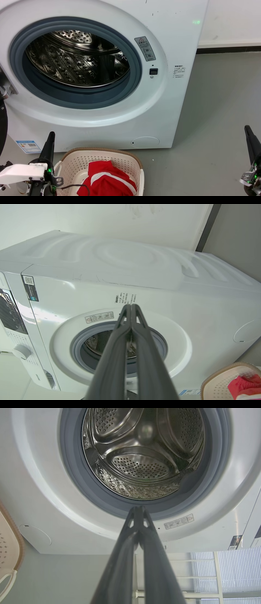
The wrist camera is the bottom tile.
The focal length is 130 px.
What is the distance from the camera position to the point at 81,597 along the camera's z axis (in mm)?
795

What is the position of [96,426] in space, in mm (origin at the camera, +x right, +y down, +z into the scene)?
(-153, -359, 605)

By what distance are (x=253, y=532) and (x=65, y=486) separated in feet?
1.676

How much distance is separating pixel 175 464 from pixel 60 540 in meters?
0.590

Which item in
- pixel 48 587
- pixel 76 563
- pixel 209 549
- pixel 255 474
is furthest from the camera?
pixel 76 563

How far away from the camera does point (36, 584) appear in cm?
55.5

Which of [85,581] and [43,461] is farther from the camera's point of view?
[85,581]

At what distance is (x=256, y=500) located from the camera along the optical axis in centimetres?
27.2

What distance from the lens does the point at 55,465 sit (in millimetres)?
320

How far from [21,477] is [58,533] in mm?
197

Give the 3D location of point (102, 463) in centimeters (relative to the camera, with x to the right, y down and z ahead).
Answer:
(-13.7, -21.2, 67.5)

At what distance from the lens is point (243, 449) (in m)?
0.230

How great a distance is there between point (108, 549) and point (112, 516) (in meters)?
0.132

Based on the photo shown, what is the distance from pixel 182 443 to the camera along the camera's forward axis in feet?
1.856

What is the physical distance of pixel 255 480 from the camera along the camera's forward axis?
24.5cm

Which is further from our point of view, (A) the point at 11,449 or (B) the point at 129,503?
(B) the point at 129,503

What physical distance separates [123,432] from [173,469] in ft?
0.982

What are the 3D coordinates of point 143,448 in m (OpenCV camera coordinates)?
(0.062, -0.271, 0.625)

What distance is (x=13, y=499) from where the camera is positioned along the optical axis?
38.2cm

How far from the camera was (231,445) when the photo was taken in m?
0.231

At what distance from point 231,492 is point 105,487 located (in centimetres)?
33.3

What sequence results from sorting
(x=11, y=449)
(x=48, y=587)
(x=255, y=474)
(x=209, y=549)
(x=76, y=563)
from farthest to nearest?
(x=76, y=563) > (x=48, y=587) > (x=209, y=549) > (x=11, y=449) > (x=255, y=474)
